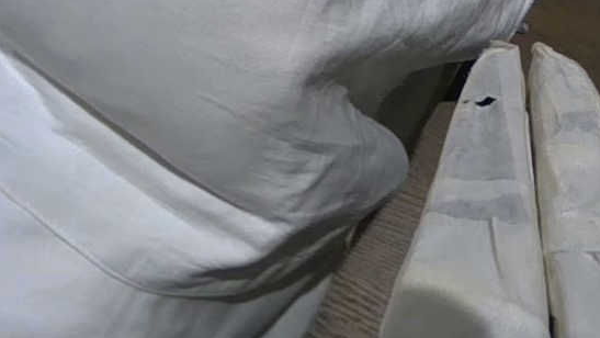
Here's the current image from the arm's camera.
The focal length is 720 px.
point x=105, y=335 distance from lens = 26 cm
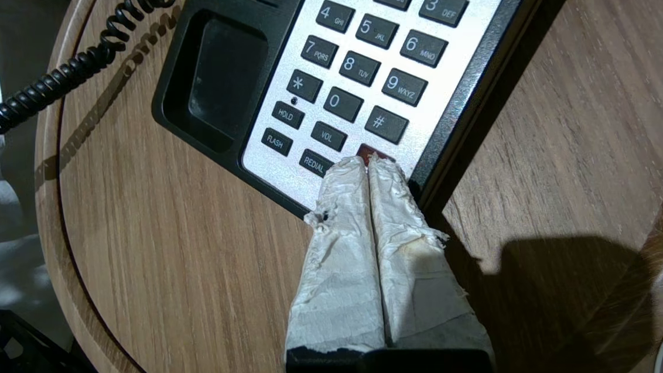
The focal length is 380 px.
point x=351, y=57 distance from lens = 15 cm
